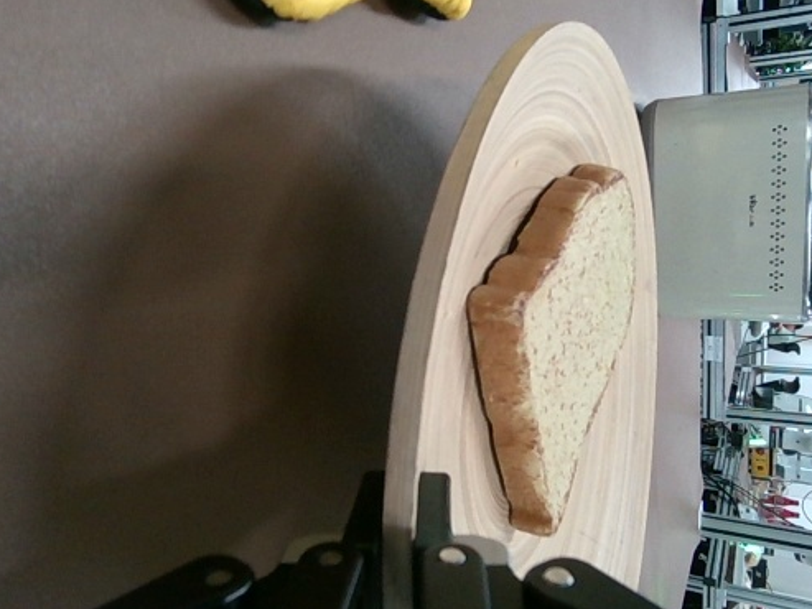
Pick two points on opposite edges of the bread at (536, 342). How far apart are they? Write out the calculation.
Physical span: about 12.4 cm
Opposite edges: (495, 464), (598, 166)
Apparent span = sqrt((598 - 495)^2 + (464 - 166)^2) = 315 px
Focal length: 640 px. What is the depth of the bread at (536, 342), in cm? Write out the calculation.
Distance from the camera = focal length * physical span / apparent span = 640 * 12.4 / 315 = 25.2 cm
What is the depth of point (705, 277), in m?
0.69
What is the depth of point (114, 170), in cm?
15.5
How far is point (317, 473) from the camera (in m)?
0.23
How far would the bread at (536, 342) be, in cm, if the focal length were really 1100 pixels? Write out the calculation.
Distance from the camera = focal length * physical span / apparent span = 1100 * 12.4 / 315 = 43.3 cm
